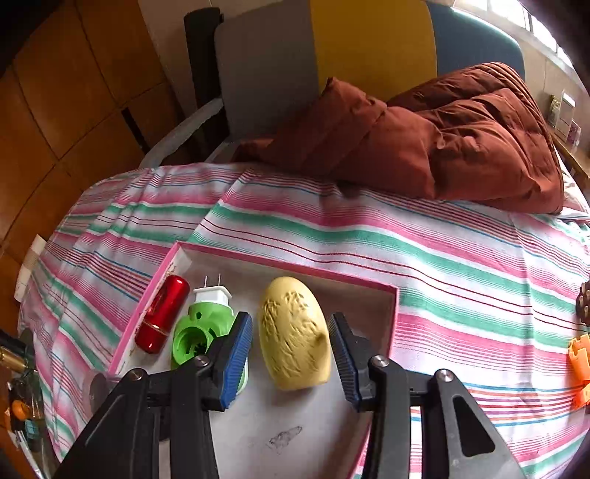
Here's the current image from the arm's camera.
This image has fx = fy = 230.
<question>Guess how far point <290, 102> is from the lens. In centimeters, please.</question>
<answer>64.0</answer>
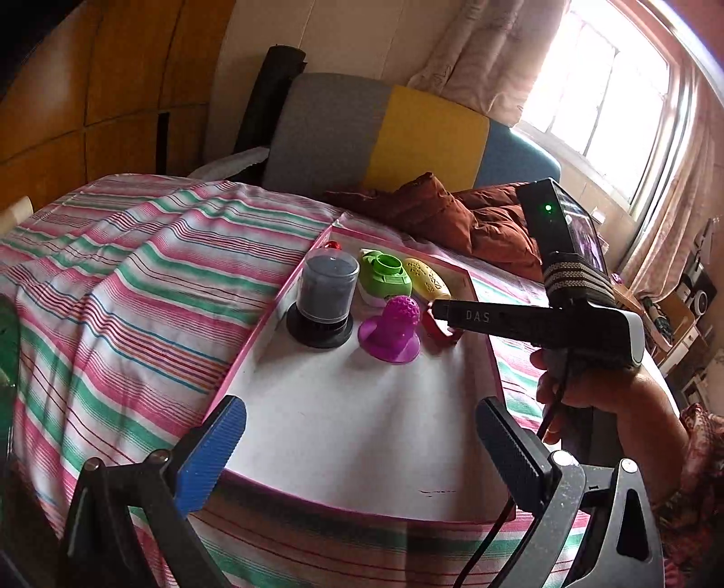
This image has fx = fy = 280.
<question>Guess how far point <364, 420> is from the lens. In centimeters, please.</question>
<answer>18.3</answer>
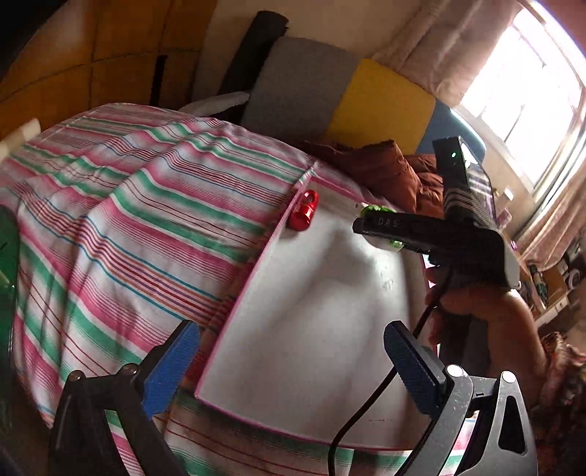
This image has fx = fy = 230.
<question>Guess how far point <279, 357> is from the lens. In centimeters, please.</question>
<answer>16.1</answer>
